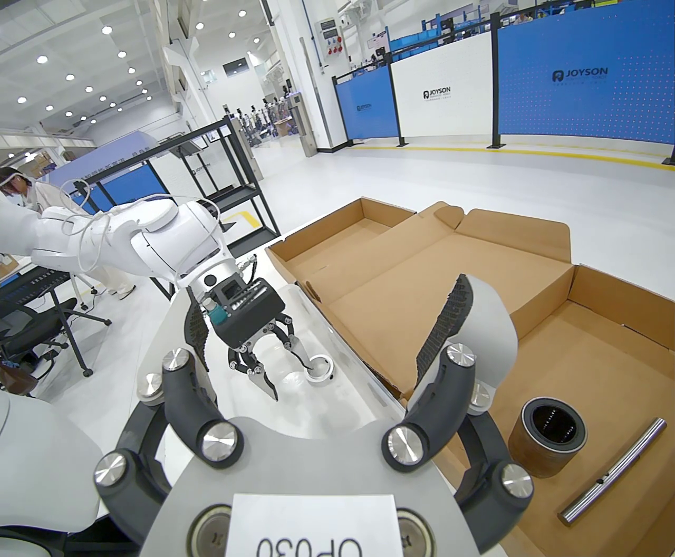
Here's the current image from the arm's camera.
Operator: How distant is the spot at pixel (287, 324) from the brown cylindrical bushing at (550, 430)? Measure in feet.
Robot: Roughly 1.0 ft.
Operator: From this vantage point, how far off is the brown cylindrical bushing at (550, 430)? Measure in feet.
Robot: Roughly 0.7 ft from the viewpoint.
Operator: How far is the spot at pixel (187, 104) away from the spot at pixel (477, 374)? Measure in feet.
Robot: About 21.6 ft.
